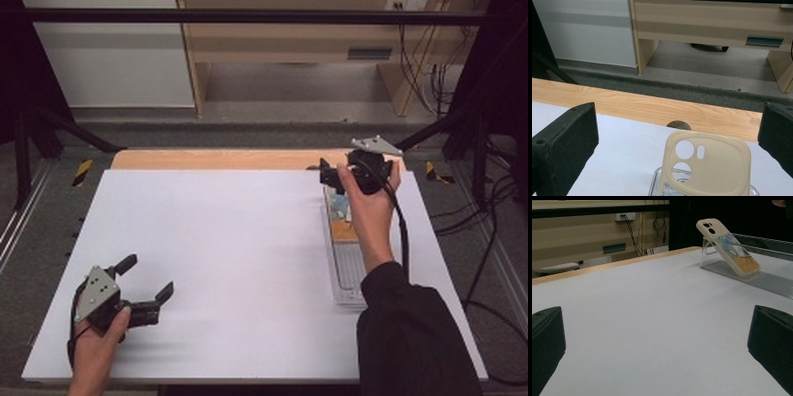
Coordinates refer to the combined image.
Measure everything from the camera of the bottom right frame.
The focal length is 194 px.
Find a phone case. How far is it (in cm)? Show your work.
Location: (727, 247)
Edges: (704, 218), (751, 273)
Size in the image = √((751 − 704)² + (273 − 218)²) = 72 px
Actual size ≈ 17.0 cm
Depth = focal length × actual size / size in the image = 194 × 17.0 / 72 = 45.8 cm
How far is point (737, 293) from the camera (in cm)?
35.2
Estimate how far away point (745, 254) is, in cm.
43.5
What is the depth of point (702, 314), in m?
0.29
